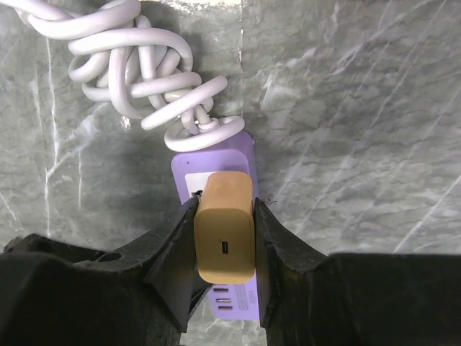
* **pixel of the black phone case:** not in view
* **pixel of the tan plug:** [225, 238]
* **the grey marbled table at [360, 108] depth estimate:** 178mm
